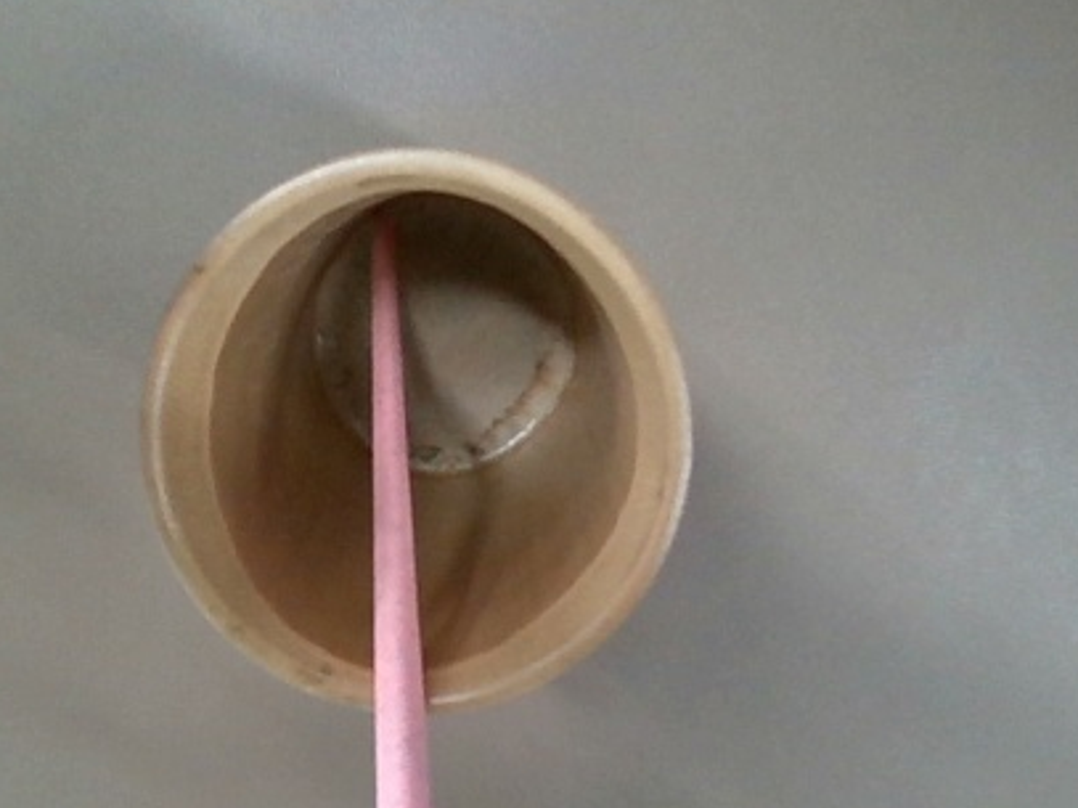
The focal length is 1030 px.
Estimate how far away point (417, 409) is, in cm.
26.6
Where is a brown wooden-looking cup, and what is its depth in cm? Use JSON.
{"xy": [546, 385], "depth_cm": 26.7}
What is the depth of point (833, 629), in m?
0.295
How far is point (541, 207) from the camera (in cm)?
15.1
